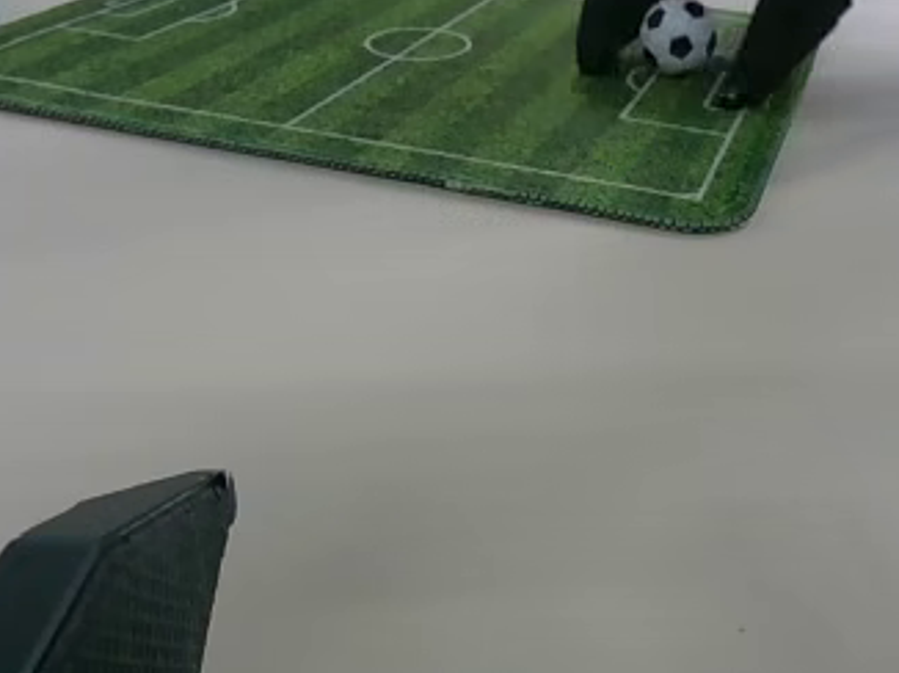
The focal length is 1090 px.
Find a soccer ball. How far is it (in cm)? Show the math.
Position in the image: (677, 34)
Opposite edges: (641, 34), (715, 34)
Size in pixels = 715 - 641 = 74 px
Physical size ≈ 2.2 cm
Distance = focal length · physical size / size in pixels = 1090 · 2.2 / 74 = 32.4 cm
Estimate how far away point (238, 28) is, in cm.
33.3
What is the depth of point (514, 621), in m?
0.13
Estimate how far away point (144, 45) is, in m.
0.31
